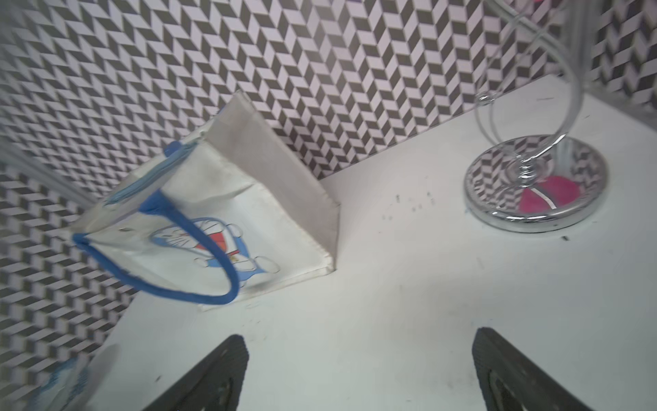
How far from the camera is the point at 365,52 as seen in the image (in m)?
0.421

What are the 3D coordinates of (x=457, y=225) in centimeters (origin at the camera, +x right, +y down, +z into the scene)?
(15.5, 1.3, 31.5)

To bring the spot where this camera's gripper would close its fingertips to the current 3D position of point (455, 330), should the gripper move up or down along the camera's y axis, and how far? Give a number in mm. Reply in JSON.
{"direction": "down", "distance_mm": 57}

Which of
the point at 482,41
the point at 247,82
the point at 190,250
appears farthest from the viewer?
the point at 247,82

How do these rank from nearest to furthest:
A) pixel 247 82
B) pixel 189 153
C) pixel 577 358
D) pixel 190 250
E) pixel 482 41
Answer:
1. pixel 577 358
2. pixel 189 153
3. pixel 190 250
4. pixel 482 41
5. pixel 247 82

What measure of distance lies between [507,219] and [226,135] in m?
0.336

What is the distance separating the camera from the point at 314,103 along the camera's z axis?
19.09 inches

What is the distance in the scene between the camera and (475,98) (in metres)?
0.462

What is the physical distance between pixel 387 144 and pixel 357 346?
412mm

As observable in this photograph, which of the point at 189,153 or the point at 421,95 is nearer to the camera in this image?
the point at 189,153

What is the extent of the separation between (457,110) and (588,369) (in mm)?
442

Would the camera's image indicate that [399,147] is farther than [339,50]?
Yes

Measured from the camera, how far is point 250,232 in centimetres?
32.1

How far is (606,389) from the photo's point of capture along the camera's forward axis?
0.537 ft

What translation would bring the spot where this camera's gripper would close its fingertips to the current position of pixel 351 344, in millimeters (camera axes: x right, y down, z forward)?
(3, 95, 182)

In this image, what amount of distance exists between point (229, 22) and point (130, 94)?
28.2 cm

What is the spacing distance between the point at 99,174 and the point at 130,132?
193 mm

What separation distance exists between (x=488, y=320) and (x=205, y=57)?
593 mm

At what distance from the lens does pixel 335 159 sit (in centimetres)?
56.6

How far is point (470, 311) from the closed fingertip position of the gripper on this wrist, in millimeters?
192

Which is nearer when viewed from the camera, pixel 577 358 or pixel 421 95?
pixel 577 358

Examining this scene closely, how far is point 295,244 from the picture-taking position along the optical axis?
34.2 centimetres

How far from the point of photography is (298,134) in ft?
1.730

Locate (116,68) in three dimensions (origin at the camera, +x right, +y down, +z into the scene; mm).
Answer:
(-456, -273, 457)

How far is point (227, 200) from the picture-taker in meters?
0.283

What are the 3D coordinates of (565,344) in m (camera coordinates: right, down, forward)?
(0.183, 0.100, 0.189)

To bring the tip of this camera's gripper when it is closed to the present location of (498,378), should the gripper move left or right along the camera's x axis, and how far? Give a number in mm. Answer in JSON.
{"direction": "right", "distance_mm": 44}
